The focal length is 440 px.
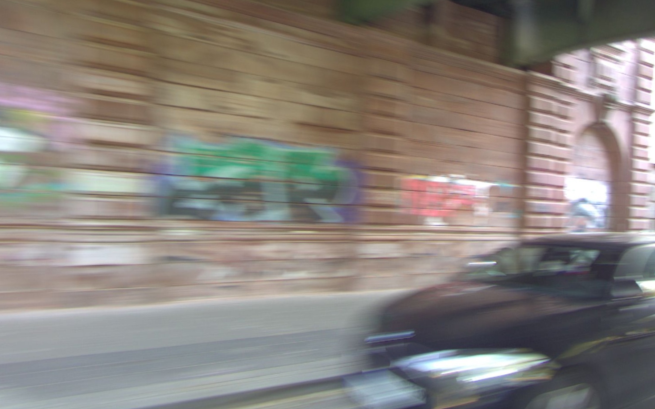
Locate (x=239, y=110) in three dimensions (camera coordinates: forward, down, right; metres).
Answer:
(6.89, -1.38, -1.33)

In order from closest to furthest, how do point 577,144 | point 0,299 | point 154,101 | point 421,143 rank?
point 0,299
point 154,101
point 421,143
point 577,144

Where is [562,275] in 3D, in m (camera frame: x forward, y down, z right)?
(4.40, 0.72, 2.47)

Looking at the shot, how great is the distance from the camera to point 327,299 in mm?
7267

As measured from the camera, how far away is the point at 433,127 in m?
8.39

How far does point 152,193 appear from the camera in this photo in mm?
6386

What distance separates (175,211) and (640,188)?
38.5ft

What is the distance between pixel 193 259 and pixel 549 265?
4.78 meters

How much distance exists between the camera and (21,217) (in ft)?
18.9

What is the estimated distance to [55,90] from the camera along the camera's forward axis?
5874 millimetres

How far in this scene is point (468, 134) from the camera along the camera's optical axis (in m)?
8.80

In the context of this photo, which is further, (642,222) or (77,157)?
(642,222)

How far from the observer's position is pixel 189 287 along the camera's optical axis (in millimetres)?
6492

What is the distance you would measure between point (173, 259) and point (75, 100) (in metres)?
2.30

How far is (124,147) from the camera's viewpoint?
20.1ft

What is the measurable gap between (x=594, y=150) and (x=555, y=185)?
7.93 feet

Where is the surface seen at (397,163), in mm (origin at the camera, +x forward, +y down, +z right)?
(7960, -716, 1286)

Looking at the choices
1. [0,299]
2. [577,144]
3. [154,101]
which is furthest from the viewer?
[577,144]

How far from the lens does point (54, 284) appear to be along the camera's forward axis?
19.2 feet

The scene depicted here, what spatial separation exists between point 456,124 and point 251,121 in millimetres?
4128

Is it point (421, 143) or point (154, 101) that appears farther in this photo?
point (421, 143)

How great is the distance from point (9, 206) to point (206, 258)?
2.40 m

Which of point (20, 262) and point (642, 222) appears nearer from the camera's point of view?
point (20, 262)
